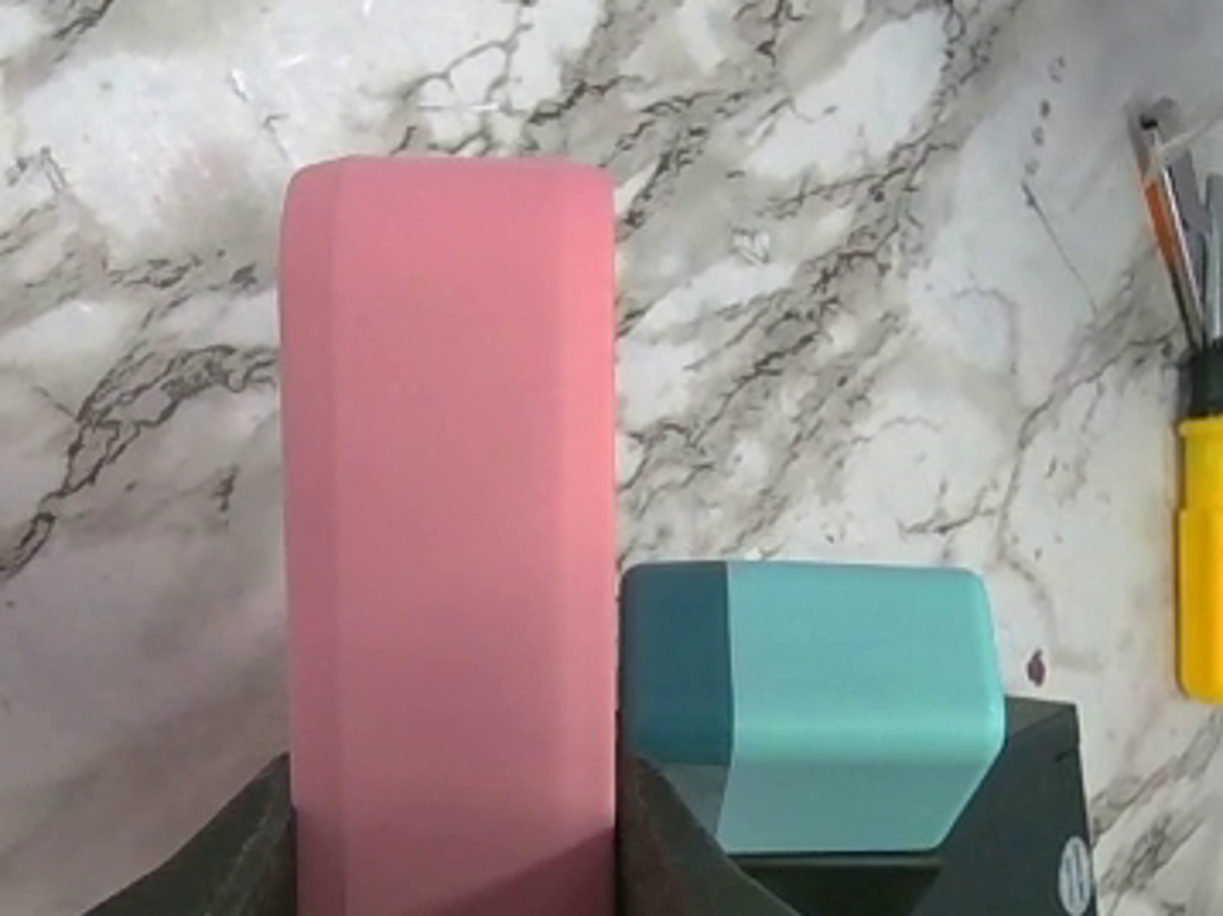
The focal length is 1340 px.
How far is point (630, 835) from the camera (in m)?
0.119
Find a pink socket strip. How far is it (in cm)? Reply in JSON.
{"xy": [442, 285], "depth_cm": 11.6}
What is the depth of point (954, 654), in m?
0.158
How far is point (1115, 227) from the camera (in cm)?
36.2
